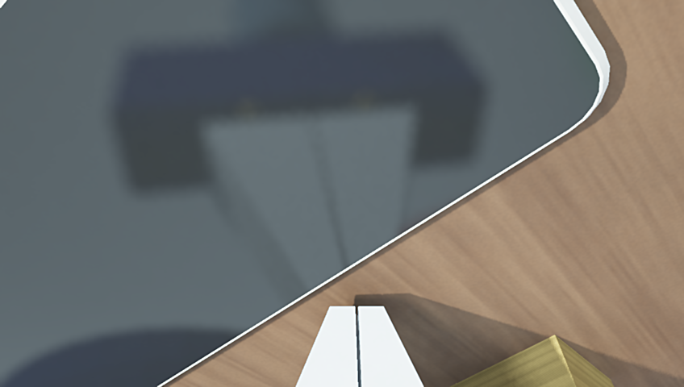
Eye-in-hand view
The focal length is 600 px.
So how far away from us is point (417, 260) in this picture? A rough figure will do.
12 cm.

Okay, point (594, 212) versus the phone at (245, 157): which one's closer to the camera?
The phone at (245, 157).

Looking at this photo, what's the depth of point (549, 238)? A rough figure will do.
12 cm.

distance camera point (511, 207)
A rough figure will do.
11 cm.

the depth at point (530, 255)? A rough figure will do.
12 cm.

